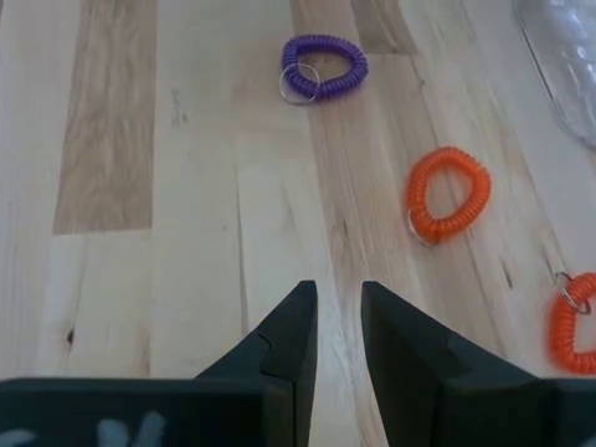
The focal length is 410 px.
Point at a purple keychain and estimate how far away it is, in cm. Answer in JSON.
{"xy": [317, 91], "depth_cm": 24.0}
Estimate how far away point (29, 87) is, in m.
0.219
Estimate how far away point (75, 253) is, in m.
0.186
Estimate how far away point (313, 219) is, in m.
0.210
